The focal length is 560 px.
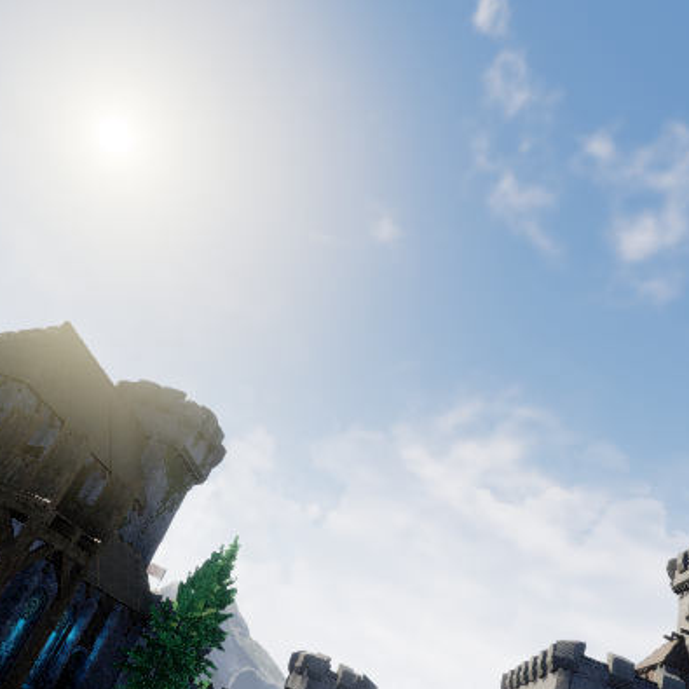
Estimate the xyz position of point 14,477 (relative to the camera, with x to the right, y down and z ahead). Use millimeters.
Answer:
(-8639, 3535, 13567)

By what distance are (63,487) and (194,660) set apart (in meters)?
28.6

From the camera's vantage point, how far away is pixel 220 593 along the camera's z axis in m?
36.9

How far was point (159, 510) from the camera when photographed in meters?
38.8

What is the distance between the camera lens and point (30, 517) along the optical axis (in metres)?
12.9

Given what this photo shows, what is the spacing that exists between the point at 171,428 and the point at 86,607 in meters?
14.3

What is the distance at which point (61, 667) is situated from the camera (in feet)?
83.7

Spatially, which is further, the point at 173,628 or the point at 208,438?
the point at 208,438

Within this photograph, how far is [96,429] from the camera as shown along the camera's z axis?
30.6m

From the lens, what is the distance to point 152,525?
38261 mm

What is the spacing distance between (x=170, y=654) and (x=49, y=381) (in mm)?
17838

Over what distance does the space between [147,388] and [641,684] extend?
39724 mm

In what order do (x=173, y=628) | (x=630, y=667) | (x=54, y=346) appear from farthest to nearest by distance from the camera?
1. (x=630, y=667)
2. (x=173, y=628)
3. (x=54, y=346)

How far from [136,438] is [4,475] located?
25.1 metres

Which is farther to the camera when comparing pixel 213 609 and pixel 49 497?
pixel 213 609

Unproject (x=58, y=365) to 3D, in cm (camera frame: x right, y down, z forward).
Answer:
(-1486, 126, 2767)

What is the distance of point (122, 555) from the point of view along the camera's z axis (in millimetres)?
31598

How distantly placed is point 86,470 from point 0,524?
4220 millimetres

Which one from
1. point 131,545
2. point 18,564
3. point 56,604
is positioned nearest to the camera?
point 18,564

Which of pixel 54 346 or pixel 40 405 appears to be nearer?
pixel 40 405

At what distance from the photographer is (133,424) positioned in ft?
124

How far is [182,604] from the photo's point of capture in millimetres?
31422

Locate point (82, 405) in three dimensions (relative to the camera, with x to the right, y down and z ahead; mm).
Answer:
(-14558, 3564, 29523)
